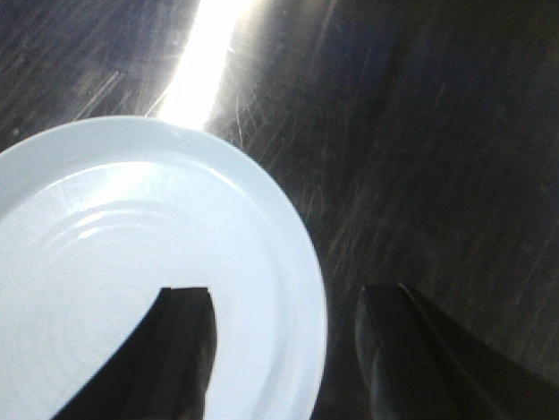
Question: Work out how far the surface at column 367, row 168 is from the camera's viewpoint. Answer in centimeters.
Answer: 23.4cm

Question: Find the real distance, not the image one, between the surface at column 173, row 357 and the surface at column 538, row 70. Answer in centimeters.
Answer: 25.5cm

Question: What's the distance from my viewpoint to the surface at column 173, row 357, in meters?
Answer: 0.086m

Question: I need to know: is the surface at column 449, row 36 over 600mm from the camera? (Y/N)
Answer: N

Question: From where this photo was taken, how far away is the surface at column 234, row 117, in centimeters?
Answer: 24.2cm

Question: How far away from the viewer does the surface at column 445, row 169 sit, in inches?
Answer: 9.2in

